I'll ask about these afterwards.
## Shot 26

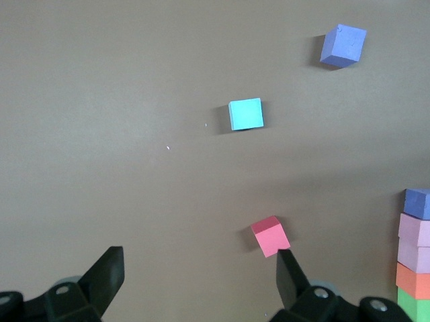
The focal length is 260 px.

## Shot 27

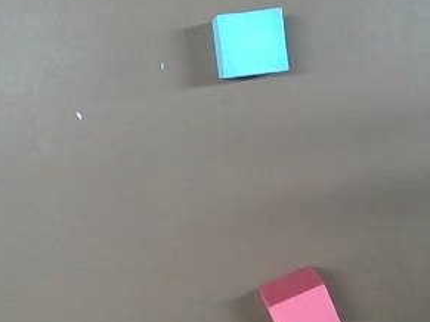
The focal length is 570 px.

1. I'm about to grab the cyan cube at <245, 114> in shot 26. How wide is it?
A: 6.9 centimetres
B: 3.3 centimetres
A
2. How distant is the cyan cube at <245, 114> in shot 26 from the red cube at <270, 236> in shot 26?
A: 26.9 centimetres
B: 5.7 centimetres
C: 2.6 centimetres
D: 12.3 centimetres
A
